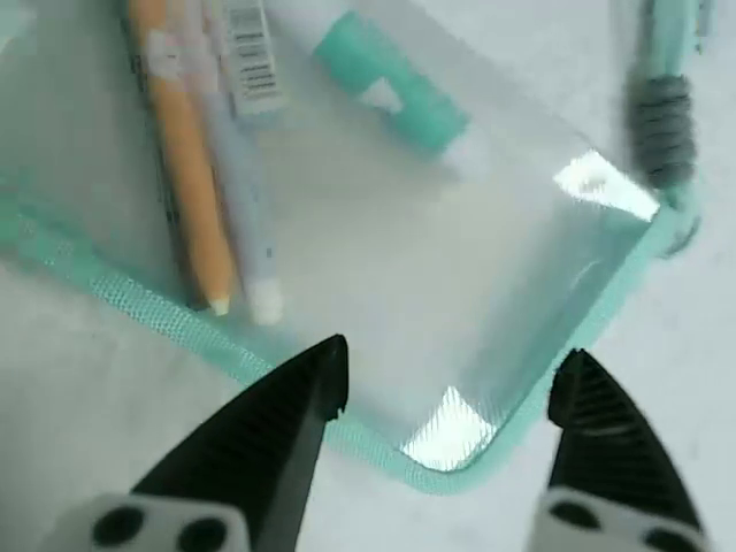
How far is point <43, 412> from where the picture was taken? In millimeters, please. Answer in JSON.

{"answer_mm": 164}

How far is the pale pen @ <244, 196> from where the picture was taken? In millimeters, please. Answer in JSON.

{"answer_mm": 171}

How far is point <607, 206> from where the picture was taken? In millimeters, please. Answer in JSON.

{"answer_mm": 196}

